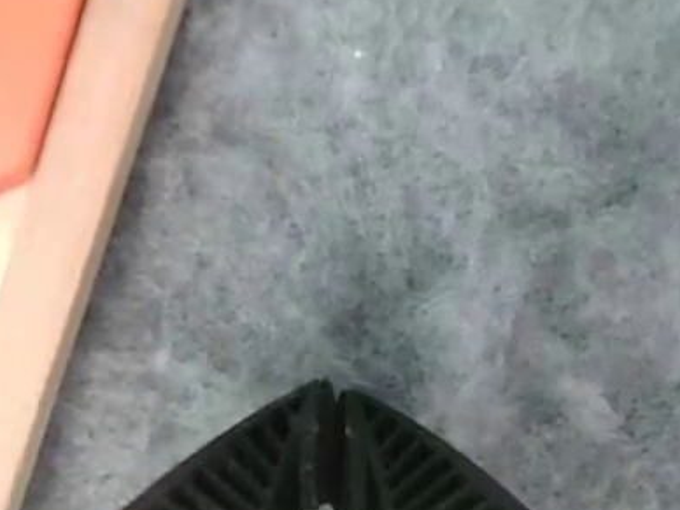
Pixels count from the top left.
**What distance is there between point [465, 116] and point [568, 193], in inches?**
0.8

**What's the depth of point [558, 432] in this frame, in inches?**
4.9

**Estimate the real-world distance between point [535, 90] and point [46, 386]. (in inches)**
3.3

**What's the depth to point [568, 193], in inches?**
4.7

